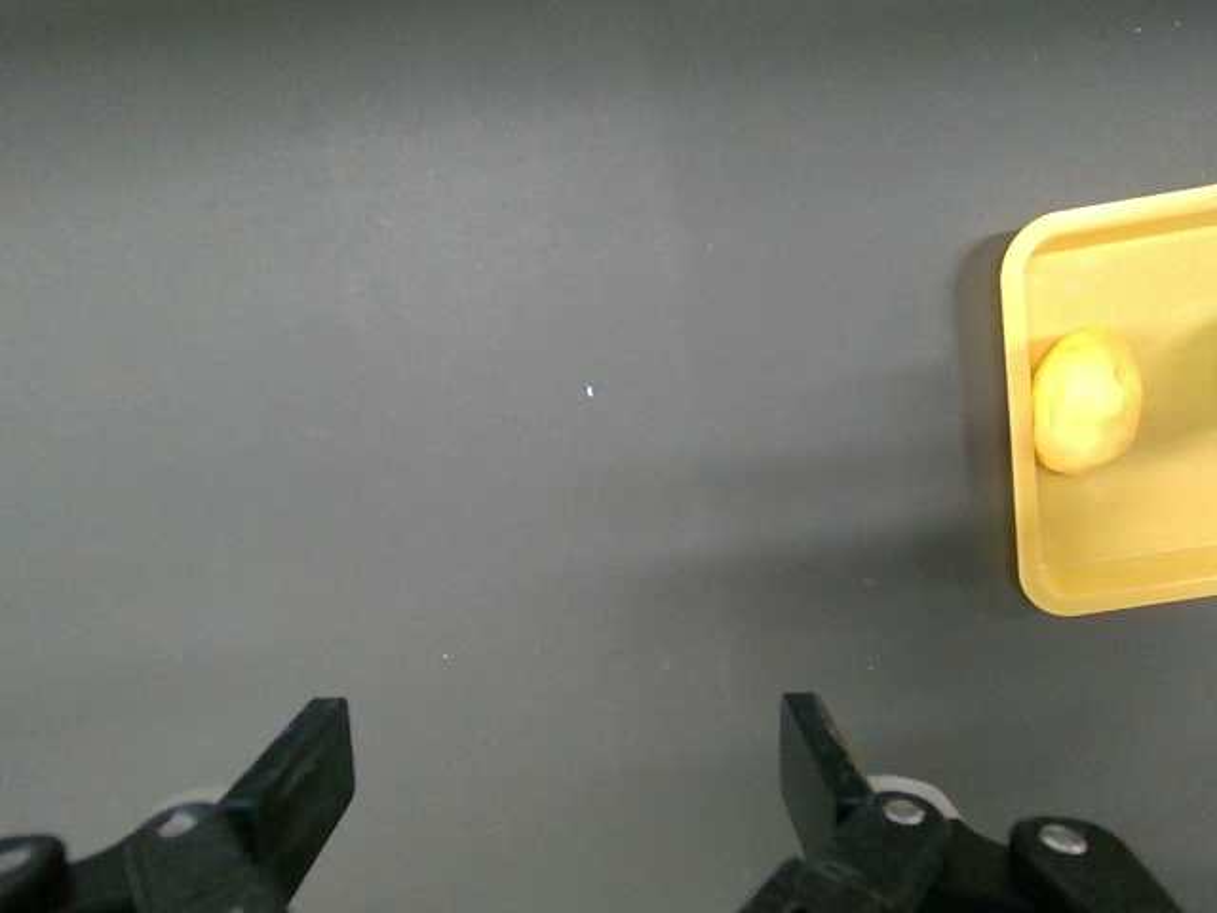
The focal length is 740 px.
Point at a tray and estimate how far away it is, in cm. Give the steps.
Location: (1113, 537)
Opposite edges: (1108, 204), (1108, 609)
Span in pixels = 609 - 204 = 405 px
Actual span: about 26.3 cm
Depth = focal length * actual span / span in pixels = 740 * 26.3 / 405 = 48.1 cm
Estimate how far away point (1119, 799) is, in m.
0.550
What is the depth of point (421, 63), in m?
0.460
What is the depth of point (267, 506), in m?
0.516
